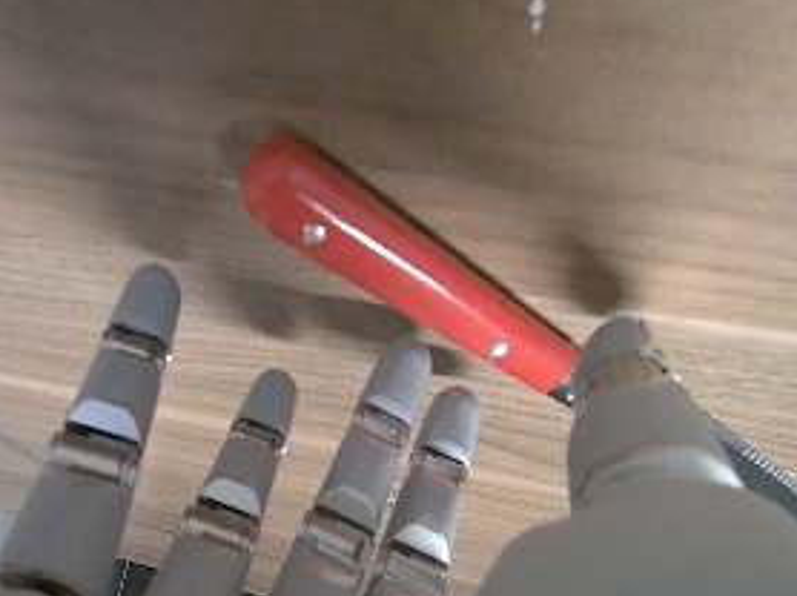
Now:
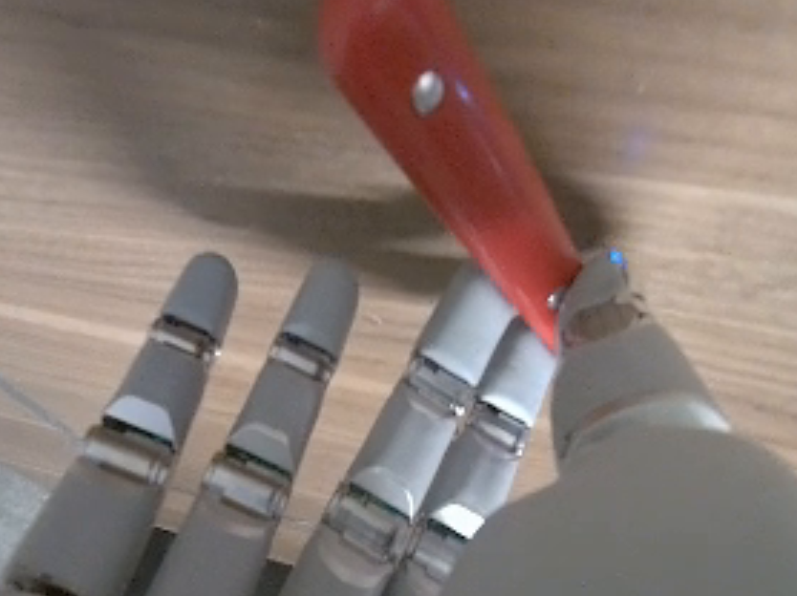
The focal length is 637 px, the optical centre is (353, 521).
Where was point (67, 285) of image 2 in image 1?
[70, 363]
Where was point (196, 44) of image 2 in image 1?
[177, 196]
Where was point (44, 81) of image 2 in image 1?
[53, 215]
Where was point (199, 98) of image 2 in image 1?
[181, 232]
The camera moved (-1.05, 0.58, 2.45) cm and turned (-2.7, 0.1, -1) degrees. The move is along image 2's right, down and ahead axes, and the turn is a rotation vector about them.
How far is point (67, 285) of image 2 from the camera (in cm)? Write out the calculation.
Same point in image 1: (70, 363)
Lens distortion: small, but non-square pixels can throw off triangulation
Estimated depth ~ 23.7 cm
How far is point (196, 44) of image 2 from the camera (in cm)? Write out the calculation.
Same point in image 1: (177, 196)
Lens distortion: small, but non-square pixels can throw off triangulation
Estimated depth ~ 12.2 cm
